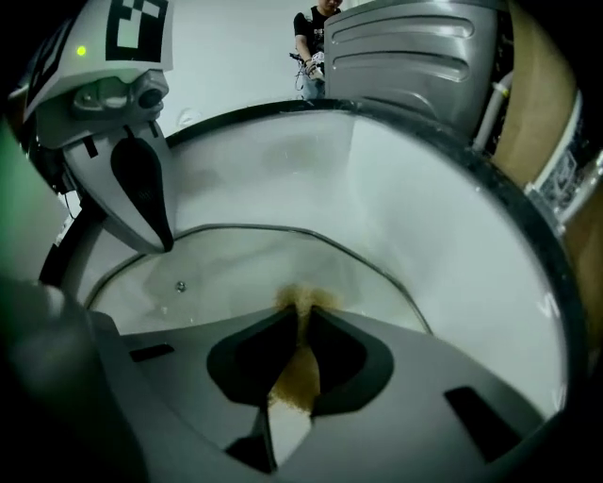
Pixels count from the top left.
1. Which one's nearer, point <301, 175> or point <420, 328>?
Point <420, 328>.
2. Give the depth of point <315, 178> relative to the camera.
About 17.8 cm.
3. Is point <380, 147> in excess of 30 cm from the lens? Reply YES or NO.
NO.
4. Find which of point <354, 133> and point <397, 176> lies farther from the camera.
Point <354, 133>.
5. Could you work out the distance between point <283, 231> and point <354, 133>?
About 16.2 cm.
